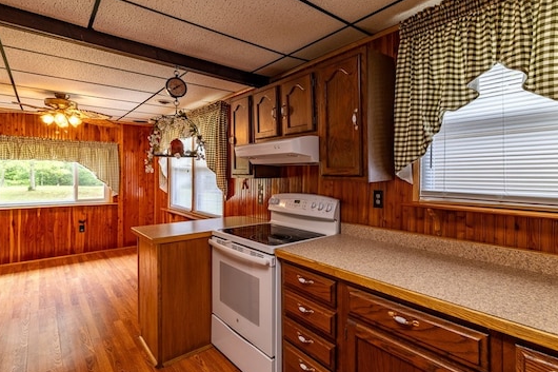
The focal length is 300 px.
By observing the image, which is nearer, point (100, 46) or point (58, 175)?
point (100, 46)

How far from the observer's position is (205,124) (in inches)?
146

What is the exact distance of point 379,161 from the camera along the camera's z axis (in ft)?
5.91

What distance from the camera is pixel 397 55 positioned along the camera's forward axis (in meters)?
1.83

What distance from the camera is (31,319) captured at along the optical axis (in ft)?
9.74

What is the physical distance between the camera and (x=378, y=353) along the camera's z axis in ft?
4.36

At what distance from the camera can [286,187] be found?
279 cm

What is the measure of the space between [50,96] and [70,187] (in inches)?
80.9

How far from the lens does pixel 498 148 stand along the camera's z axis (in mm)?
1501

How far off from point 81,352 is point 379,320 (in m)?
2.34

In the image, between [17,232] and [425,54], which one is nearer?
[425,54]

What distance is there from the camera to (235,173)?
9.60 feet

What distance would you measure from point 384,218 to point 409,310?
0.85 m

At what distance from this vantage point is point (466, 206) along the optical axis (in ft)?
5.08

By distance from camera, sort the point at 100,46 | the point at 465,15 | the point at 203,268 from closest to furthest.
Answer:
the point at 465,15
the point at 100,46
the point at 203,268

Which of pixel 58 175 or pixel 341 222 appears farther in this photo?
pixel 58 175

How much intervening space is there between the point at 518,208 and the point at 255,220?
210 cm

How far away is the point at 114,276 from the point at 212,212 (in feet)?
4.98

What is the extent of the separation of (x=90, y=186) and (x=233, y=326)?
14.3 feet

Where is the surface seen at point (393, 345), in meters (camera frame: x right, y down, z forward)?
(0.48, 0.66, 1.27)

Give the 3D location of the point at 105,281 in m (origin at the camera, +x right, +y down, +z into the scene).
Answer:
(-2.15, 1.19, 3.92)

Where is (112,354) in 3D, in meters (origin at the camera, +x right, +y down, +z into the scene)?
(-1.26, 1.27, 2.38)

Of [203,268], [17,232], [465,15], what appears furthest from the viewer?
[17,232]
